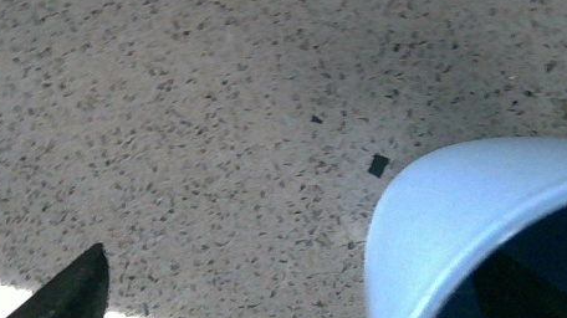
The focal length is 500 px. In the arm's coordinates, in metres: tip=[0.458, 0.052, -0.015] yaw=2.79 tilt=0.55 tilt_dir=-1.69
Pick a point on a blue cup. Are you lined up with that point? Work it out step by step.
Blue cup: at (427, 239)
Where the gripper would land: (291, 222)
Gap right in the image: about 0.024 m
Gap up in the image: about 0.009 m (measured parallel to the ground, though from here the point appears below the landing spot)
Image right, in the arm's axes = (cos(yaw), sin(yaw)) = (cos(2.79), sin(2.79)) = (-0.939, 0.344)
Image up, in the arm's axes = (-sin(yaw), cos(yaw)) = (-0.344, -0.939)
Move = gap right * image right + gap up * image up = 0.024 * (-0.939, 0.344) + 0.009 * (-0.344, -0.939) = (-0.026, 0.000) m
Goal = tip + move = (0.458, 0.052) + (-0.026, 0.000) = (0.432, 0.052) m
Length of the move = sqrt((-0.026)^2 + 0.000^2) = 0.026 m
Lined up (within 0.02 m)? 0.026 >= 0.02, so no
